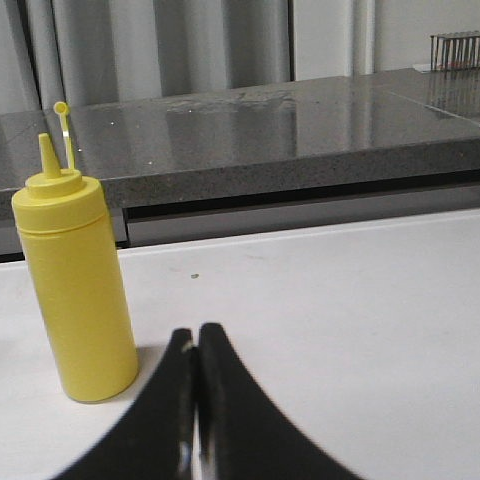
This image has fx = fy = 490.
The forward distance from the fingertips along the approach axis to the bottle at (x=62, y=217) is 7.8 in.
